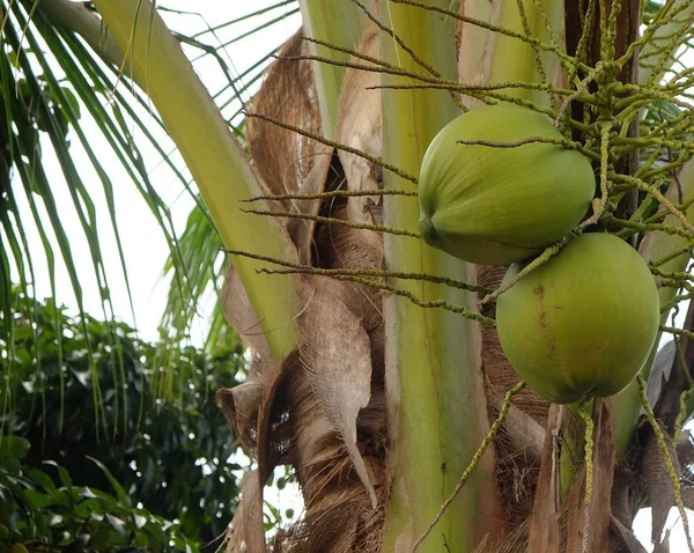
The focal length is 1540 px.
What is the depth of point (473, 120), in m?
1.955
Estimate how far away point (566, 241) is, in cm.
193.8
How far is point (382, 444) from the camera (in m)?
2.762
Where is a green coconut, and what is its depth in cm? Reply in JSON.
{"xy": [581, 319], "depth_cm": 187.1}
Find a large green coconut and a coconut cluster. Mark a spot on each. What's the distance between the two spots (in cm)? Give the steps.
Large green coconut: at (500, 187), depth ≈ 188.9 cm
Coconut cluster: at (511, 225), depth ≈ 188.9 cm
Difference in the image plane ≈ 4.7 cm
Depth difference = 188.9 - 188.9 = 0.0 cm
Total distance = sqrt(difference in the image plane^2 + depth difference^2) = sqrt(4.7^2 + 0.0^2) = 4.7 cm
